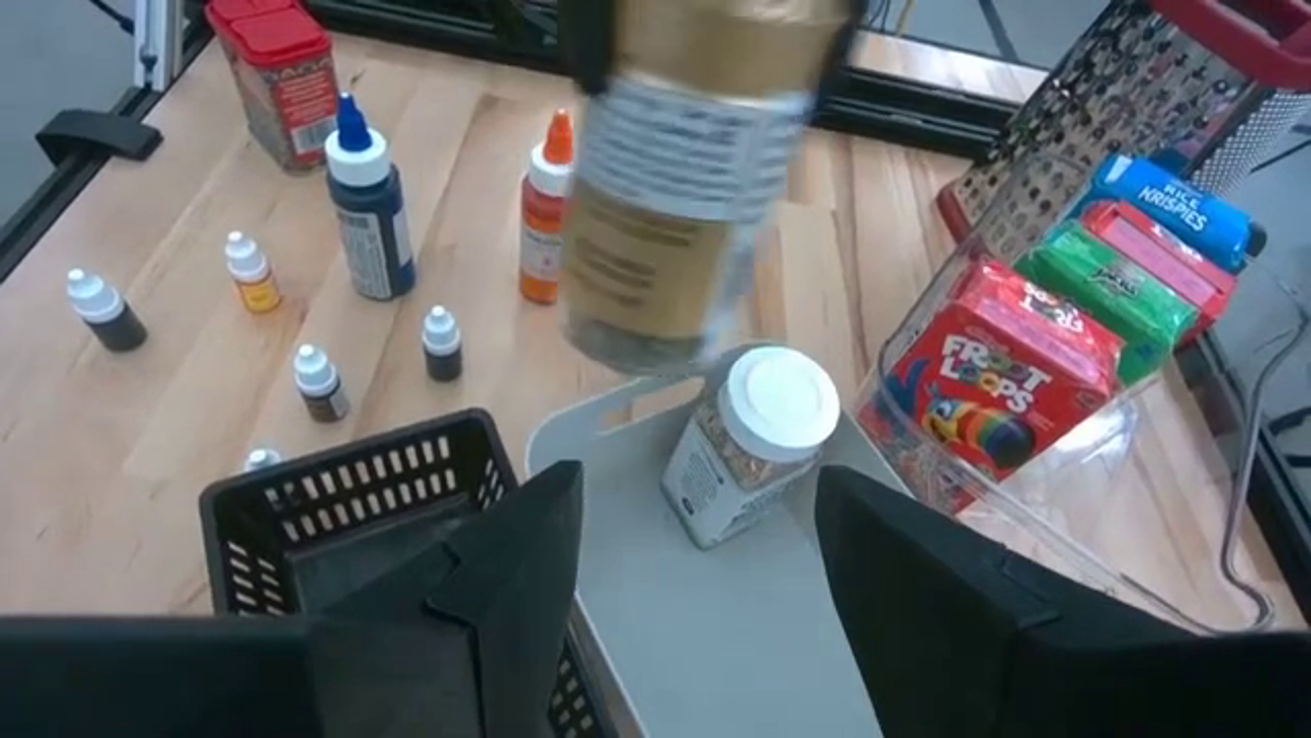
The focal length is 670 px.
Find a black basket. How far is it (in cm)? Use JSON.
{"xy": [361, 495], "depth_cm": 28.5}
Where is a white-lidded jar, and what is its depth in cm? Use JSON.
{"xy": [758, 431], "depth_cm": 24.2}
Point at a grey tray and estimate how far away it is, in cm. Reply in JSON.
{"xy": [707, 628], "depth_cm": 30.4}
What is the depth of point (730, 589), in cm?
31.6
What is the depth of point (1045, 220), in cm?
43.1
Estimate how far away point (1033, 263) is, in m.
0.31
